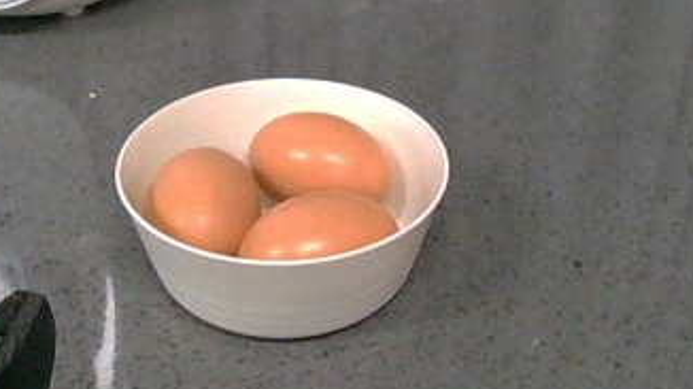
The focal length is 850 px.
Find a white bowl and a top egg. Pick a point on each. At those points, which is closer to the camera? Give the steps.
White bowl: at (247, 296), depth ~ 27.2 cm
Top egg: at (307, 151), depth ~ 32.6 cm
Depths: 27.2 < 32.6
Closer to the camera: white bowl
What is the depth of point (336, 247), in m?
0.27
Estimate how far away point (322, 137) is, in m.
0.33
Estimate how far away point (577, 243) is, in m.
0.34
